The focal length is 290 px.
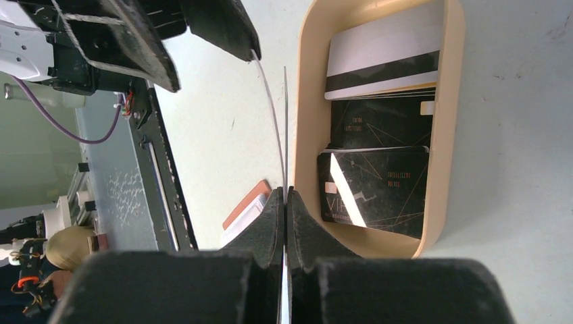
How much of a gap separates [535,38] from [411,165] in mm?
92

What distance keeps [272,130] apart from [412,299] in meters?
0.277

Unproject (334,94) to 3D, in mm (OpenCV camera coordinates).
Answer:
(34, -51, 219)

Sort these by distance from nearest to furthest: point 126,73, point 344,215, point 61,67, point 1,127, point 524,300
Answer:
point 126,73 < point 524,300 < point 344,215 < point 61,67 < point 1,127

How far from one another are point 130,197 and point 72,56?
0.287 metres

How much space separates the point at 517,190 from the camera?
163 mm

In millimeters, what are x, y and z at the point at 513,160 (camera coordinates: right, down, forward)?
(128, -1, 164)

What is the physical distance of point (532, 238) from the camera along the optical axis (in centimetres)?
16.0

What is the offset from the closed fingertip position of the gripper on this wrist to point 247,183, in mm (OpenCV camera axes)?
(-46, 8, 185)

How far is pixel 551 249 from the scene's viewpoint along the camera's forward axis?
155mm

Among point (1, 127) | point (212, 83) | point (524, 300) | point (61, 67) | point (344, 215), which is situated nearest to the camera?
point (524, 300)

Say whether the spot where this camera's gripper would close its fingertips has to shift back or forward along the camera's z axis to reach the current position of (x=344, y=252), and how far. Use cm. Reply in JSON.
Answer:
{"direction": "back", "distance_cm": 7.9}

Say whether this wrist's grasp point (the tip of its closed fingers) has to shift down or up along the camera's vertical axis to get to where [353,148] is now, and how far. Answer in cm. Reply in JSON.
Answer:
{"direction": "up", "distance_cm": 2.7}

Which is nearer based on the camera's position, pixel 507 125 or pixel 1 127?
pixel 507 125

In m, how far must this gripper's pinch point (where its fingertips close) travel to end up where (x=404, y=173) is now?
0.084

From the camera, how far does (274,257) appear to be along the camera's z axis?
0.225 ft

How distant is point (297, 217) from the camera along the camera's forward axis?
4.05 inches

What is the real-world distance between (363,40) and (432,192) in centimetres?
11.8

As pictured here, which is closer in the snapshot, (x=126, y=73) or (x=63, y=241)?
(x=126, y=73)

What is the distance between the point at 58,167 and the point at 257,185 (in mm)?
1844

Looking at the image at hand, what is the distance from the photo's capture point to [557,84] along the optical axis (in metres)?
0.150

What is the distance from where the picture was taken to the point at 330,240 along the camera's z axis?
0.083m

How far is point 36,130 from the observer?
1.392 meters

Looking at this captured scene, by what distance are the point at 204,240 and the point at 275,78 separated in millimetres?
252

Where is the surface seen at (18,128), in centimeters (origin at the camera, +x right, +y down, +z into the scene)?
(-125.7, -15.6, 134.0)

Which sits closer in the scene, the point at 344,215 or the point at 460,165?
the point at 460,165

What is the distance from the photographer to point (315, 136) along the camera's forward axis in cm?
22.9
